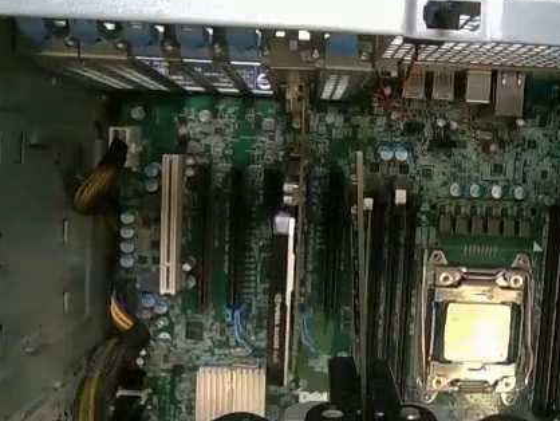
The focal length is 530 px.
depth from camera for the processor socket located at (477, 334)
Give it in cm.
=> 33.2cm.
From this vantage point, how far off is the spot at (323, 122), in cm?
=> 33.2cm.
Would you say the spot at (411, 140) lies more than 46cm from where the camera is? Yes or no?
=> No.
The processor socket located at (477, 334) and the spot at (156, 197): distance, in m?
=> 0.223m.
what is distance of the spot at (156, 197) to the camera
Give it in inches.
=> 13.1in.
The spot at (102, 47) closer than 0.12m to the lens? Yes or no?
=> No.
